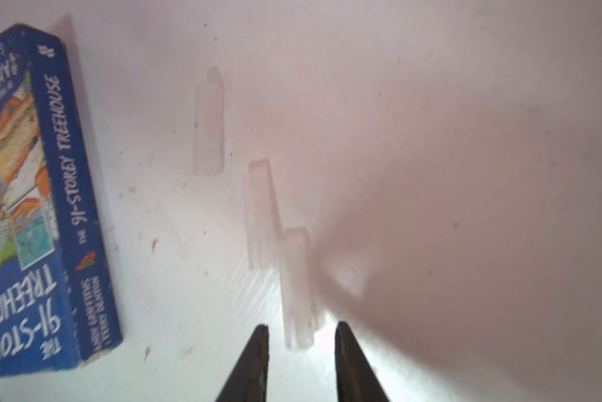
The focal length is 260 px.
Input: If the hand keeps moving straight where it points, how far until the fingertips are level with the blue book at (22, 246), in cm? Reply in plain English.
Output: The blue book at (22, 246) lies ahead of the gripper tips, along the gripper axis, by 6.9 cm.
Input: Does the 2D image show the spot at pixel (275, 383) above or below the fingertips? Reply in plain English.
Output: In the 2D image, the spot at pixel (275, 383) is below the fingertips.
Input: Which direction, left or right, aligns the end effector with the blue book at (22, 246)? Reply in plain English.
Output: The lateral correction needed for the blue book at (22, 246) is to the left.
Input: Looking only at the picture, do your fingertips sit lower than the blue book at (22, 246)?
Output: Yes.
